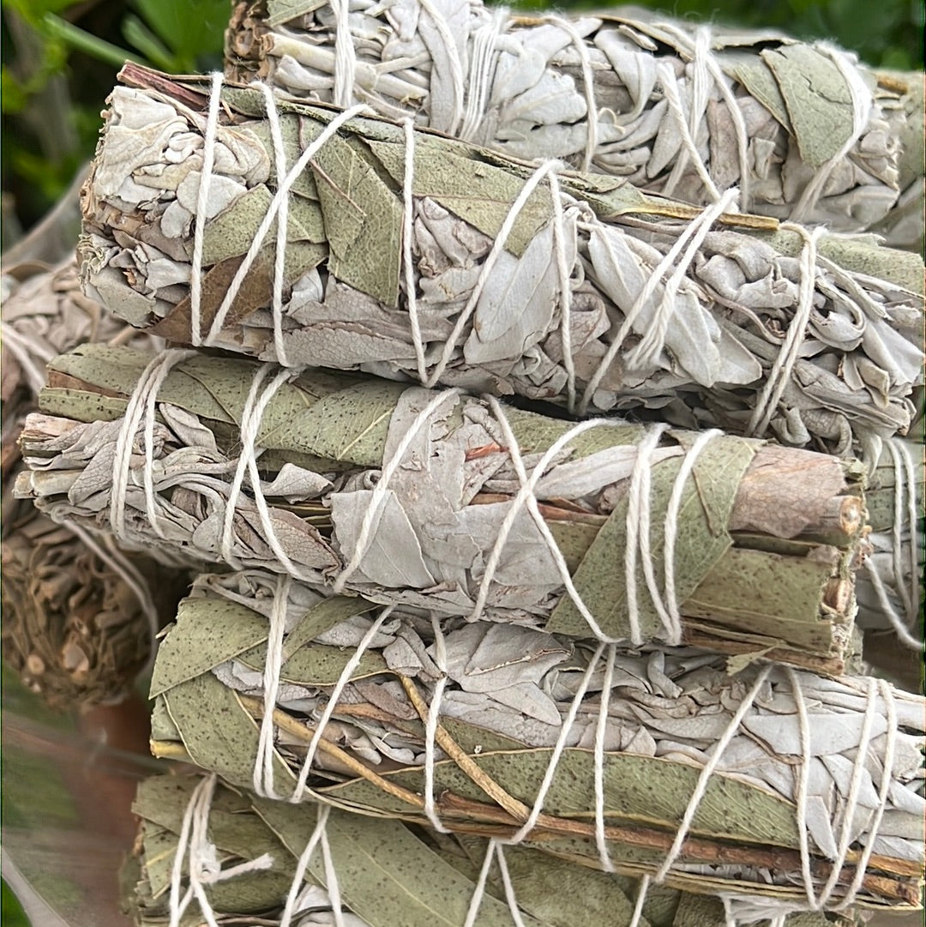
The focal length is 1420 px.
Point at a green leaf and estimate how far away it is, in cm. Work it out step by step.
Location: (624, 792)
Edges: (323, 789), (790, 811)
Apparent size = sqrt((790 - 323)^2 + (811 - 789)^2) = 468 px
Physical size ≈ 5.6 cm
Depth = focal length * physical size / apparent size = 1420 * 5.6 / 468 = 17.0 cm
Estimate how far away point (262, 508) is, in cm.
17.0
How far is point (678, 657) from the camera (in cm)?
17.9
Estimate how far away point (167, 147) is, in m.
0.161
